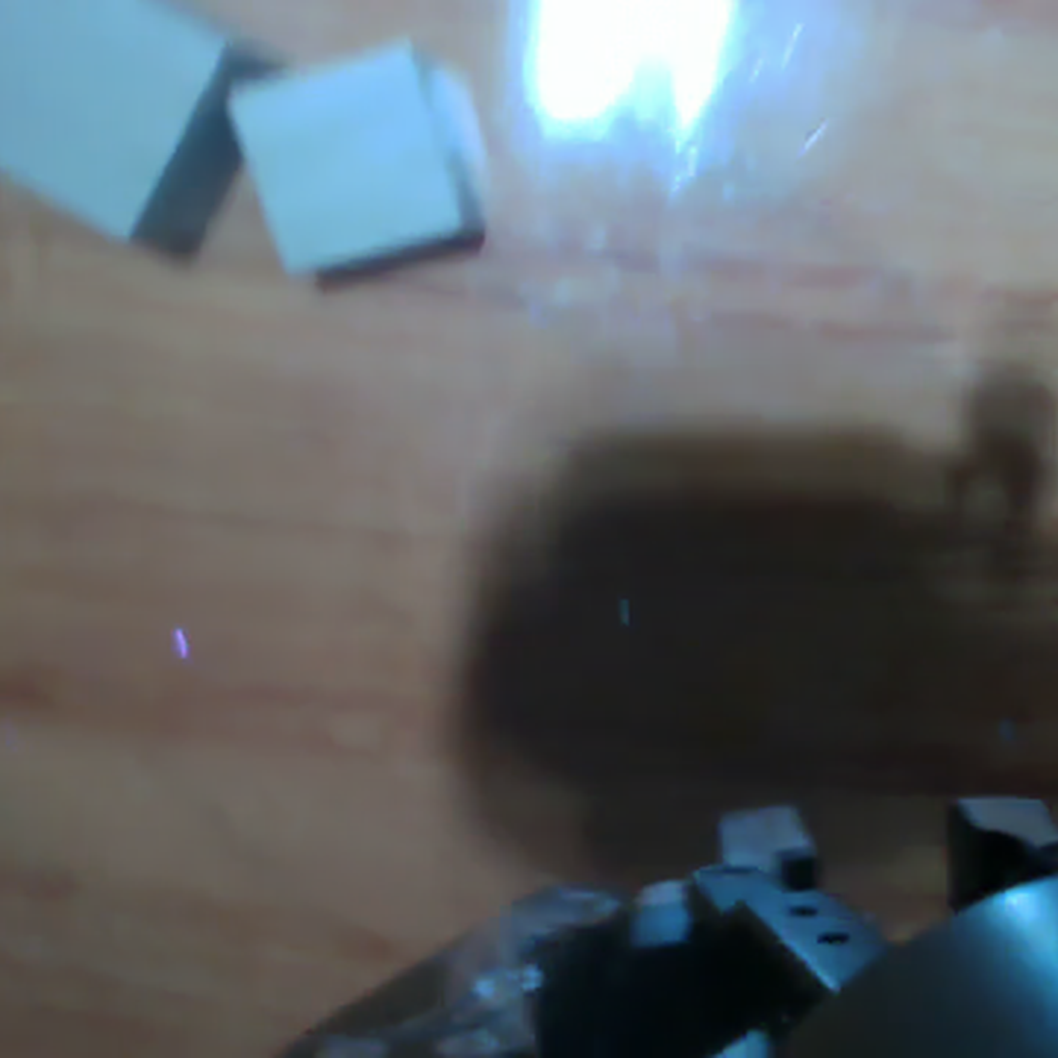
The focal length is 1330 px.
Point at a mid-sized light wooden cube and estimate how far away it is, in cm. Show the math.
Pixel: (357, 127)
Edge pixels: (338, 62), (393, 263)
Apparent size = √((393 - 338)² + (263 - 62)²) = 208 px
Physical size ≈ 5.3 cm
Depth = focal length × physical size / apparent size = 1330 × 5.3 / 208 = 33.9 cm
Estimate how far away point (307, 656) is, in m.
0.432
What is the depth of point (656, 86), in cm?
39.1
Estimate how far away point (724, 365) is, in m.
0.409
